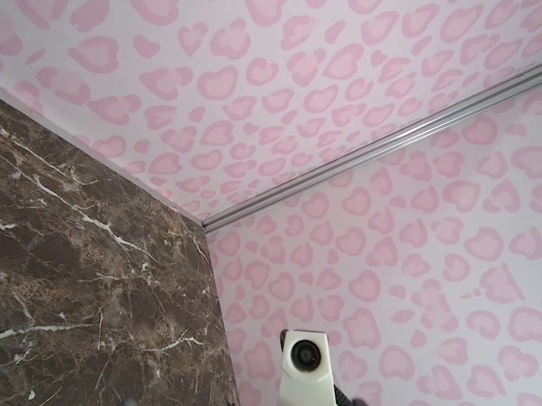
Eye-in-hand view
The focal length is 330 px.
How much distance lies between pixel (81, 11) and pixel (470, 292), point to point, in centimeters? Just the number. 84.9
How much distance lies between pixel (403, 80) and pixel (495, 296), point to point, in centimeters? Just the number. 46.4
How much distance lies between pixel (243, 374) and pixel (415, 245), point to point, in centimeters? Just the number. 51.8
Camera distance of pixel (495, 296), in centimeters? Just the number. 73.5
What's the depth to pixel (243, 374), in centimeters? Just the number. 82.5
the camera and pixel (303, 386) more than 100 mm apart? Yes
